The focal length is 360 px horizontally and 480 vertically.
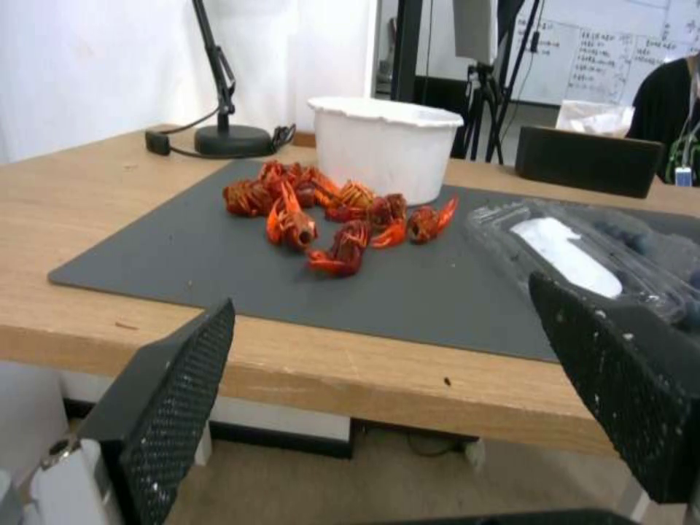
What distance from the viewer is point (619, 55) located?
7.397 feet

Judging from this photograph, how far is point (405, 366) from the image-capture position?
0.768 feet

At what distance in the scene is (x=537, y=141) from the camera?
0.68 metres

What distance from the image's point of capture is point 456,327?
27.2 centimetres

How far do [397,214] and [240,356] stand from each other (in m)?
0.26

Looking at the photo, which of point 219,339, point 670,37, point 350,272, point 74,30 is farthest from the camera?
point 670,37

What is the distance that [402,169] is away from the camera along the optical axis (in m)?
0.46

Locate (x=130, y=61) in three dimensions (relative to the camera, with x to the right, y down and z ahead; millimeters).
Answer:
(-491, -346, 796)

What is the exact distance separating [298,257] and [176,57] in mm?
656

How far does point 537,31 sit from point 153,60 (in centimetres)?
222.4

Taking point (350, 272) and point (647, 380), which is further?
point (350, 272)

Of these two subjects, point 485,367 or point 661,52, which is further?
point 661,52

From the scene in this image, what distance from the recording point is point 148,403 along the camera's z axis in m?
0.07

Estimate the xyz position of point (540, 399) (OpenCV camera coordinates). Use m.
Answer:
(0.119, 0.062, 0.220)

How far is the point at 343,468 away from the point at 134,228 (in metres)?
0.95

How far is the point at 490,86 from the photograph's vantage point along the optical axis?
1858 mm

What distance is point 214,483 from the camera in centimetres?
104.7

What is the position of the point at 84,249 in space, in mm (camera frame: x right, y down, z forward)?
(-240, -12, 323)

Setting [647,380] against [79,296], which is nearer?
[647,380]

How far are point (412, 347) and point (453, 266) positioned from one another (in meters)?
0.13

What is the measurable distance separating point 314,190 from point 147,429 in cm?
40.7

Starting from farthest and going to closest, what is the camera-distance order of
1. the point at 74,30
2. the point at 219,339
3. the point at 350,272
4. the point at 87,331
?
the point at 74,30
the point at 350,272
the point at 87,331
the point at 219,339

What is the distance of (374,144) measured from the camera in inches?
17.51
